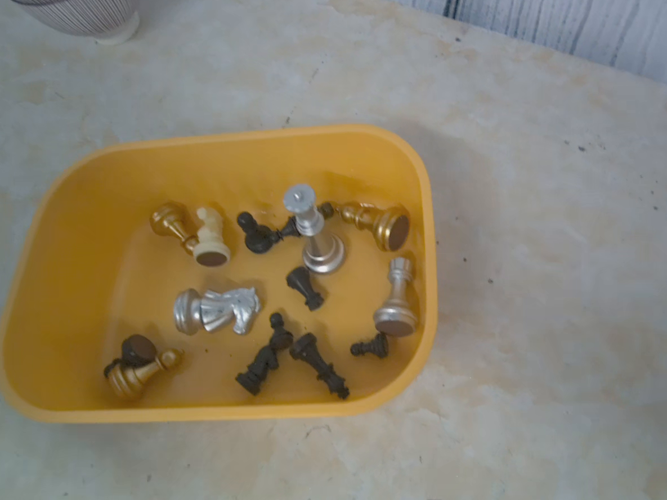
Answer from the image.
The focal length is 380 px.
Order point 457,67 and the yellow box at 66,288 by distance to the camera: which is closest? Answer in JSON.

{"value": "yellow box at 66,288"}

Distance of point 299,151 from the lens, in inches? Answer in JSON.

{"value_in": 10.4}

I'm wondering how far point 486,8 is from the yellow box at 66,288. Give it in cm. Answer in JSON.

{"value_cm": 39.5}

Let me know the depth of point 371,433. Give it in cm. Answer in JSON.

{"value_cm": 22.8}

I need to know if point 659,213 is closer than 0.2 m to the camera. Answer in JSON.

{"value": false}

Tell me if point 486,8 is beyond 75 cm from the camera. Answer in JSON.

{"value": false}

